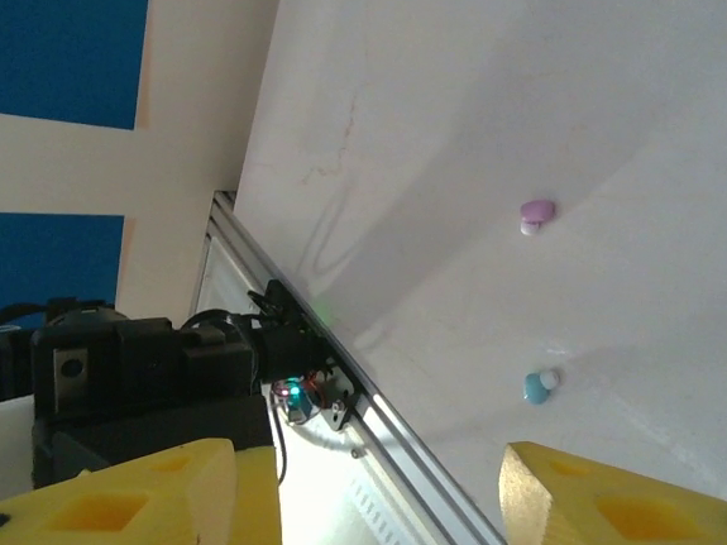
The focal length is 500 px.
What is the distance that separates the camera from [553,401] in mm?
336

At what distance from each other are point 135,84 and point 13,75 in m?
0.124

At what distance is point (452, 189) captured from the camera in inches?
15.67

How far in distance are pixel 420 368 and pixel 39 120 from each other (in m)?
0.515

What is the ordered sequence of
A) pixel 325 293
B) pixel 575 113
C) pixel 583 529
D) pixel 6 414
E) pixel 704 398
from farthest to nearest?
pixel 325 293, pixel 575 113, pixel 704 398, pixel 6 414, pixel 583 529

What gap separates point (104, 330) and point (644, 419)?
29.0 centimetres

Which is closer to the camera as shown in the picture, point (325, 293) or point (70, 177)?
point (325, 293)

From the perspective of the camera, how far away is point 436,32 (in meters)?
0.403

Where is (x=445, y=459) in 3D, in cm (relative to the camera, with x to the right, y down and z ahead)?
(6.9, 15.8, 41.5)

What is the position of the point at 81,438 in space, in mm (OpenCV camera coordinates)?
(-74, 44, 129)

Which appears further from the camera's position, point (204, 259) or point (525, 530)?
point (204, 259)

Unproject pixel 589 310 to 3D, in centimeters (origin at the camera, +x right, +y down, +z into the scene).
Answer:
(14.4, 2.4, 31.4)

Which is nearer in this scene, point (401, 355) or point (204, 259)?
point (401, 355)

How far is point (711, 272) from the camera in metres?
0.262

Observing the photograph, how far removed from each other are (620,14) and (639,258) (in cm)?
14.4

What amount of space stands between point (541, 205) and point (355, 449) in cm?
31.7

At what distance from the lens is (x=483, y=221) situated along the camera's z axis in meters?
0.375

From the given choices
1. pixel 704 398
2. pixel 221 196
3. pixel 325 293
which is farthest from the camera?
pixel 221 196

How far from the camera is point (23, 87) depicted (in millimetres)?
544

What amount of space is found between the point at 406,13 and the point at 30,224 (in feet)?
1.728

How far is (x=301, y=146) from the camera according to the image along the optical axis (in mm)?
566

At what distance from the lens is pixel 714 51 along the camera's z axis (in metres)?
0.258

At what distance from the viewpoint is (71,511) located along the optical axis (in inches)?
2.62
